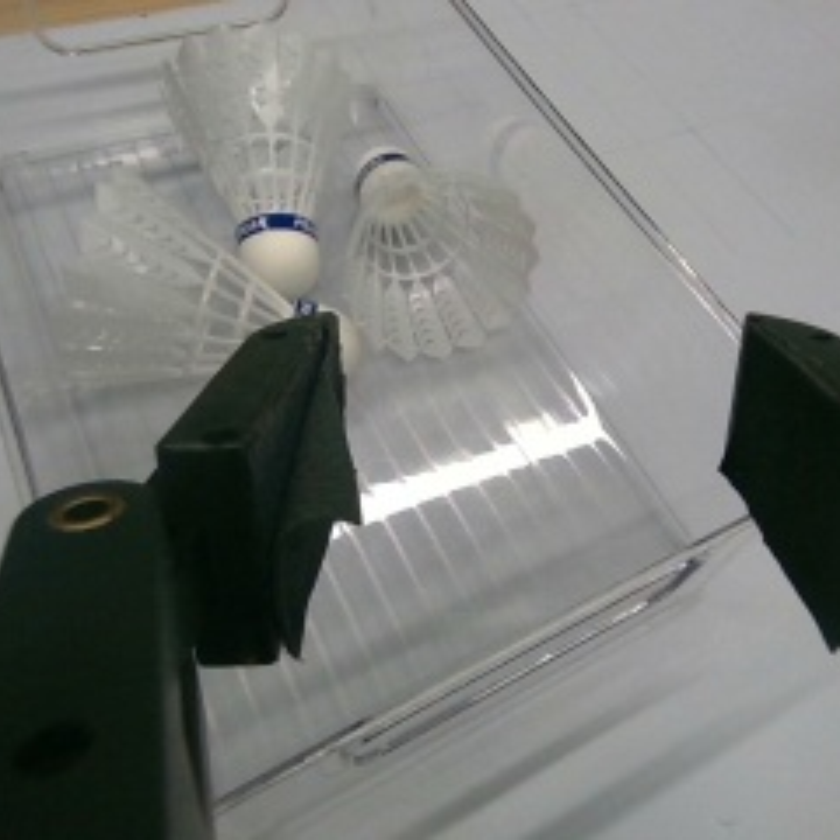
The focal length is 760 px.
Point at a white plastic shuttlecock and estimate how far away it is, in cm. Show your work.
Location: (257, 89)
Edge pixels: (215, 181), (347, 116)
Apparent span = sqrt((347 - 215)^2 + (181 - 116)^2) = 147 px
True span ≈ 5.0 cm
Distance from the camera = focal length * true span / apparent span = 760 * 5.0 / 147 = 25.9 cm
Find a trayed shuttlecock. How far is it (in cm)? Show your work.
Location: (442, 260)
Edge pixels: (429, 354), (451, 174)
Apparent span = sqrt((451 - 429)^2 + (354 - 174)^2) = 181 px
True span ≈ 5.9 cm
Distance from the camera = focal length * true span / apparent span = 760 * 5.9 / 181 = 24.8 cm
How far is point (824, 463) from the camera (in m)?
0.090
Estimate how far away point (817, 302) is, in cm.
30.1
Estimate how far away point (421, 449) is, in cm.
23.9
